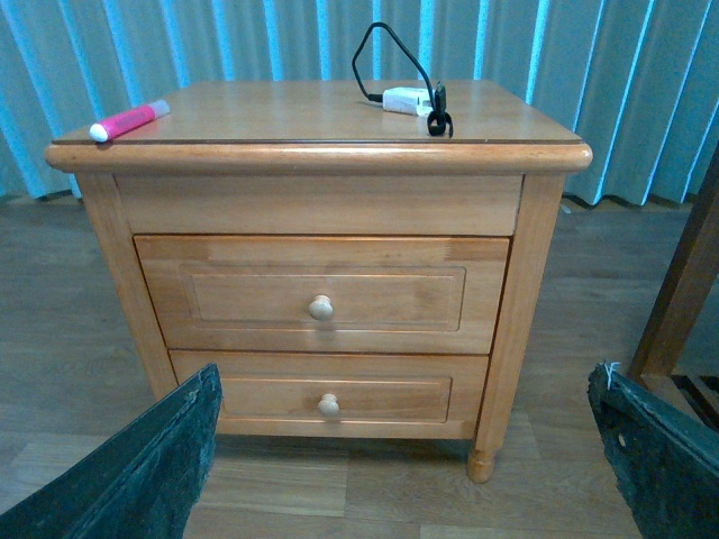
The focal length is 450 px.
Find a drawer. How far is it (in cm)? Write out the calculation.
Location: (226, 292)
Edge pixels: (149, 292), (498, 296)
Size in pixels = sqrt((498 - 149)^2 + (296 - 292)^2) = 349 px
Real size ≈ 36.8 cm
Depth = focal length * real size / size in pixels = 450 * 36.8 / 349 = 47.4 cm
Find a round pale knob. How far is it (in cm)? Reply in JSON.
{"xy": [320, 308], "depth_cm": 45.9}
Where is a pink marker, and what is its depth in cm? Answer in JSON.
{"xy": [124, 122], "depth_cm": 41.7}
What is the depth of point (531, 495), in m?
0.630
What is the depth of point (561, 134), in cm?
39.5
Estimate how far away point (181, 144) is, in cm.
39.1
